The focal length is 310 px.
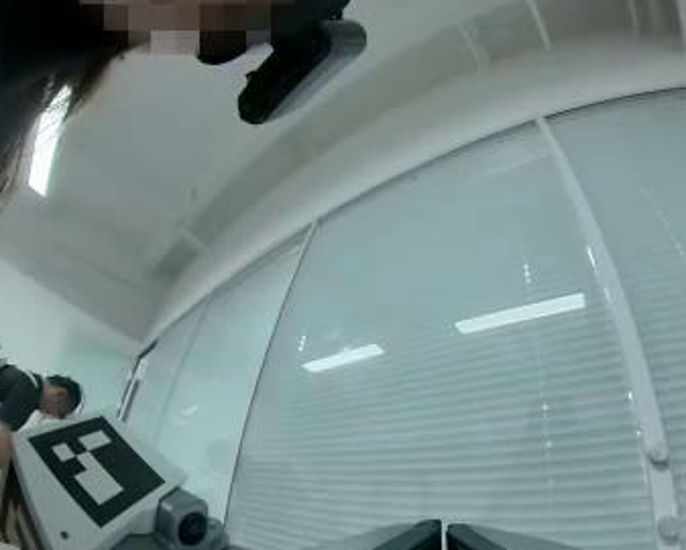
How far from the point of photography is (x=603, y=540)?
202 millimetres

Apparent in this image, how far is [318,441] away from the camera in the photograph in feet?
2.265

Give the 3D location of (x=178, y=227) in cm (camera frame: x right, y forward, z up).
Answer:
(-164.3, 319.5, 52.4)

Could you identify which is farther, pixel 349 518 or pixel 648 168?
pixel 648 168

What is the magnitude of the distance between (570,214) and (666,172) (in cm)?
29.1

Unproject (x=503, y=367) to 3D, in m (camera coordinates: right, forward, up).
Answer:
(0.291, 0.492, -0.162)

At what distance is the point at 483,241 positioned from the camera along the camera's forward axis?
0.753 m

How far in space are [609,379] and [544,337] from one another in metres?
0.148

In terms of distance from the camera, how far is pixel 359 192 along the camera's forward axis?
144.9cm

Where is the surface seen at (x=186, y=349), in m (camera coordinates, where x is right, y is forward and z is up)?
(-0.989, 1.901, -0.407)

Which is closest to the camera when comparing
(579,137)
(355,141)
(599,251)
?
(599,251)

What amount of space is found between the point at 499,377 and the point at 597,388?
0.586ft

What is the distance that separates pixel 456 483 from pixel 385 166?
137.7cm

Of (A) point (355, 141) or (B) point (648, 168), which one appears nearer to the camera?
(B) point (648, 168)

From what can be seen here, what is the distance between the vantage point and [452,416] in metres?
0.498

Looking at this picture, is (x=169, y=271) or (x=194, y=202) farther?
(x=169, y=271)

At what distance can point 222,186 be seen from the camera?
2.774 m

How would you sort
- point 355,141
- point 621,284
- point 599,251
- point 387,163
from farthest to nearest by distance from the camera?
point 355,141, point 387,163, point 599,251, point 621,284

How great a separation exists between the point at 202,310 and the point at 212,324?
0.405 m

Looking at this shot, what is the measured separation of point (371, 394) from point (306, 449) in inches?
8.98

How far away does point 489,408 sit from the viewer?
0.459 meters

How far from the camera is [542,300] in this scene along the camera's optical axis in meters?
0.527

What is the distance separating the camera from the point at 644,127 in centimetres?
65.3
